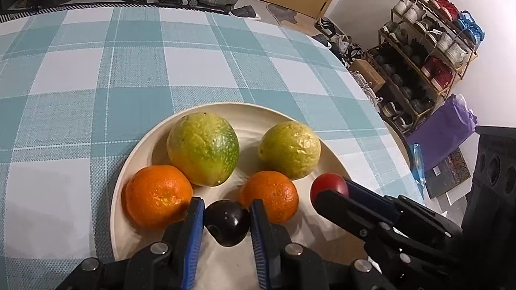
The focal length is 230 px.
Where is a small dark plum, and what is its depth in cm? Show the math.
Pixel: (226, 223)
Edges: (211, 235), (243, 207)
Size in pixels = sqrt((243 - 211)^2 + (235 - 207)^2) = 43 px
Actual size ≈ 2.4 cm
Distance from the camera = focal length * actual size / size in pixels = 230 * 2.4 / 43 = 12.8 cm
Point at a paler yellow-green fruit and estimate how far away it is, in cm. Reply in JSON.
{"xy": [289, 150], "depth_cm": 18.2}
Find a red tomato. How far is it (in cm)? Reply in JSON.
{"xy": [329, 185], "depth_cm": 16.0}
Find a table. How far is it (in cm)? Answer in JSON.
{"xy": [46, 98], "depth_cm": 18.6}
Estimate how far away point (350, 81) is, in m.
0.430
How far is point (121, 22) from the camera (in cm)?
29.6
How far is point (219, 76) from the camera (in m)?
0.288
